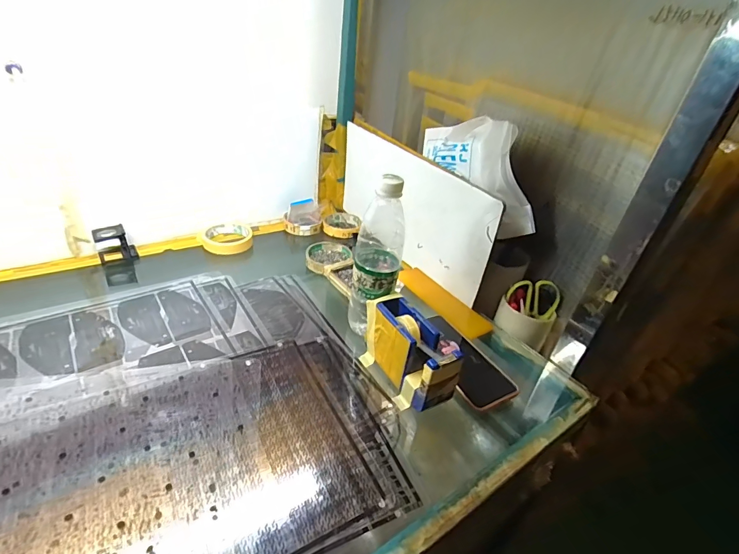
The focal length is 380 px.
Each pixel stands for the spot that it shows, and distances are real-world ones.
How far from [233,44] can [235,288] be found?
0.554 metres

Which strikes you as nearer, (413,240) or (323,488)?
(323,488)

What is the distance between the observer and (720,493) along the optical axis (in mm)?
1095

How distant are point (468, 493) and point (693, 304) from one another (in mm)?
838

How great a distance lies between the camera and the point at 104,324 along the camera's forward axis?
0.515 m

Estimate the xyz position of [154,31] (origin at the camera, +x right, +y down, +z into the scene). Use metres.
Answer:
(-0.429, -0.490, 0.765)

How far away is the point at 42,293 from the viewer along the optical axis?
0.648 meters

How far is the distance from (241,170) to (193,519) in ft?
2.400

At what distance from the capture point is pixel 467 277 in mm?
620

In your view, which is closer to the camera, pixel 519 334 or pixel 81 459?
pixel 81 459

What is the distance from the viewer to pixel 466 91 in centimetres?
74.1

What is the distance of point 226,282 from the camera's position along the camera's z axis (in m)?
0.628

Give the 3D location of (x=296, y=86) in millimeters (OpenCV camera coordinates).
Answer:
(-160, -418, 842)

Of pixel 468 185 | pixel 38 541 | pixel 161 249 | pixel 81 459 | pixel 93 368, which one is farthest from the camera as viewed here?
pixel 161 249

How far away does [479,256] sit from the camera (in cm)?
58.8

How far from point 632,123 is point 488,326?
333 millimetres

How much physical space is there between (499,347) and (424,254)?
208 millimetres

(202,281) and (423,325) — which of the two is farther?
(202,281)

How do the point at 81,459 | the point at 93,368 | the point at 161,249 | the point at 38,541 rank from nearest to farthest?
the point at 38,541 → the point at 81,459 → the point at 93,368 → the point at 161,249

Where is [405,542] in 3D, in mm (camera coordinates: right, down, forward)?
(32, 234, 338)

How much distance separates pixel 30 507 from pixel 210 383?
17.5cm

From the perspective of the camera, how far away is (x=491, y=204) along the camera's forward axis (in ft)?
1.771

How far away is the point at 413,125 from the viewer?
0.916 metres
